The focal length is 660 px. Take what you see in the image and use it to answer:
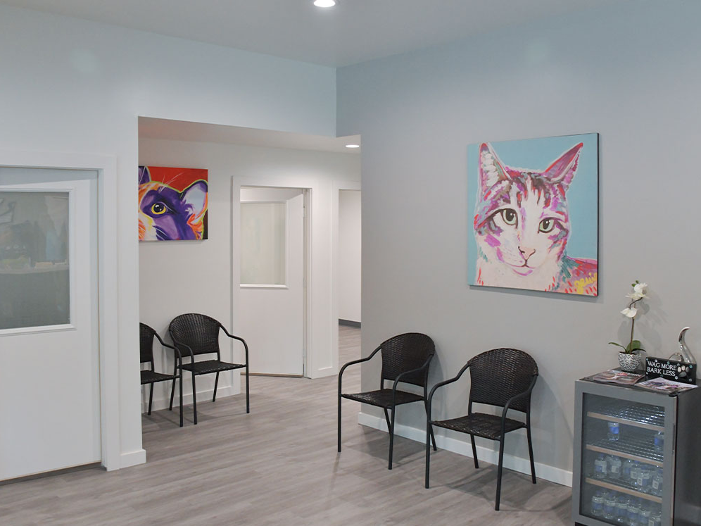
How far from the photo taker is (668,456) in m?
2.97

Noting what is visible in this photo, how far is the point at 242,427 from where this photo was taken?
5007 millimetres

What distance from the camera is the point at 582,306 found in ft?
12.2

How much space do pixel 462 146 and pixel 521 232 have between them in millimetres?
736

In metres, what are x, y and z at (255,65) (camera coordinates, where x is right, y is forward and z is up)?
(-0.68, 4.78, 1.42)

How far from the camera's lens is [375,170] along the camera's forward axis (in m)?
4.91

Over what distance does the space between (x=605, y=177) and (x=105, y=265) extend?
2964 mm

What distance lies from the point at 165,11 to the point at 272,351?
3.60m

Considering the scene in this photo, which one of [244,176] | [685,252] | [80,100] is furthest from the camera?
[244,176]

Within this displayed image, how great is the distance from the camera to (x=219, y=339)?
585cm

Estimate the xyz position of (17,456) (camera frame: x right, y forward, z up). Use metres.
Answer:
(-1.93, 3.89, -1.12)

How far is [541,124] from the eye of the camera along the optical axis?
154 inches

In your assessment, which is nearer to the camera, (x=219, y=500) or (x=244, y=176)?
(x=219, y=500)

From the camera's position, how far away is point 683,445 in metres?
3.04

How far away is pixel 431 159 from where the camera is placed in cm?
452

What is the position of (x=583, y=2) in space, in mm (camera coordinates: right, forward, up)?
(1255, 3553, 1400)

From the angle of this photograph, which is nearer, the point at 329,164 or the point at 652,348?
the point at 652,348

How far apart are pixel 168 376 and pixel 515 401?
2.70 m

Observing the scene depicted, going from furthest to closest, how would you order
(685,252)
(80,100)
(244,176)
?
(244,176) → (80,100) → (685,252)

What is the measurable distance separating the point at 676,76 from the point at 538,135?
818mm

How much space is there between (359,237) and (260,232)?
3.81 metres

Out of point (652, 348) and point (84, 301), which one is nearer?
point (652, 348)

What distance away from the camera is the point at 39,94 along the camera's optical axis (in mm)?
3807
